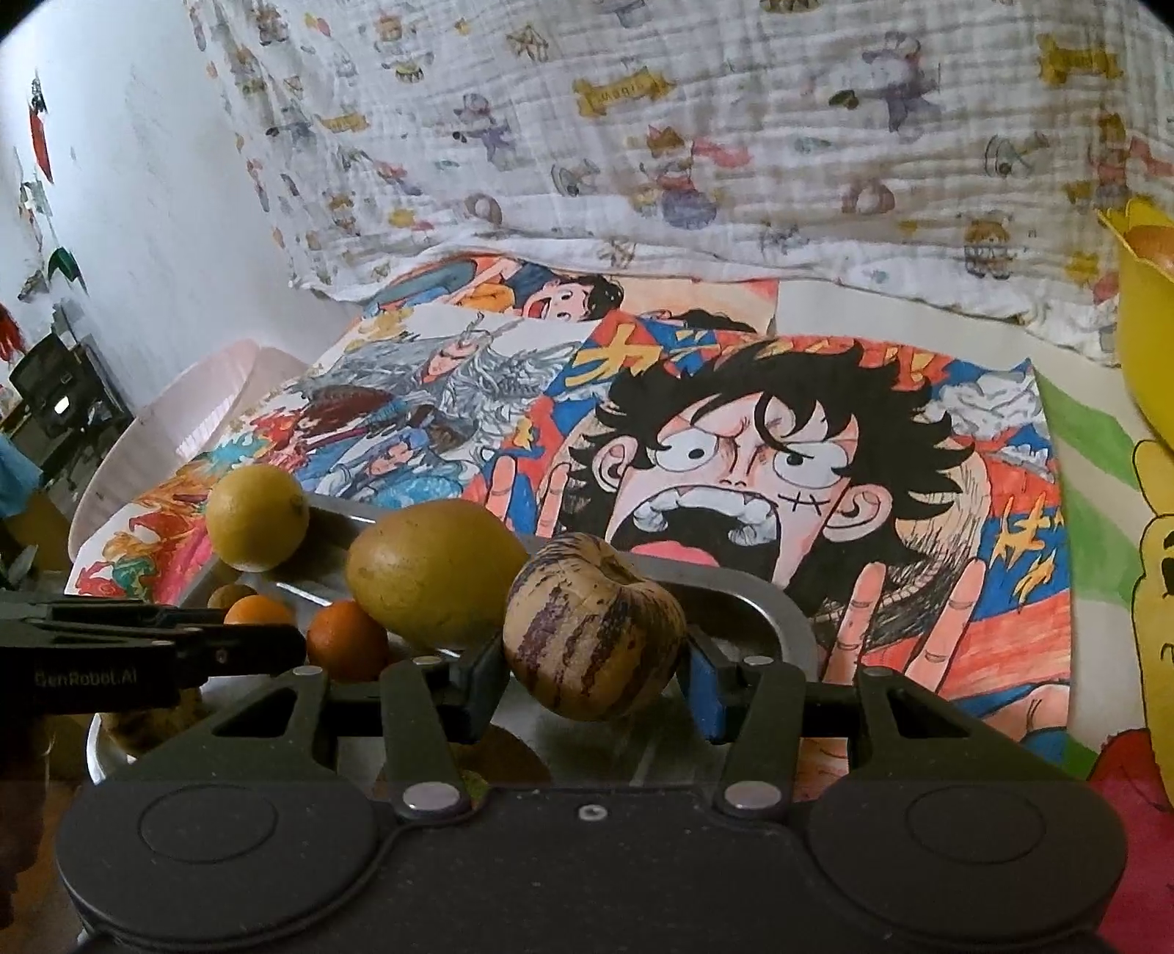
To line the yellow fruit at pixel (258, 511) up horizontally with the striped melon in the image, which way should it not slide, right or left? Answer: left
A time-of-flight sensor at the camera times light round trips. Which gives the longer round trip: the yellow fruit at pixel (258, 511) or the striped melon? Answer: the yellow fruit
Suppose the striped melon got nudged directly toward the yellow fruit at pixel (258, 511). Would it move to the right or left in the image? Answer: left
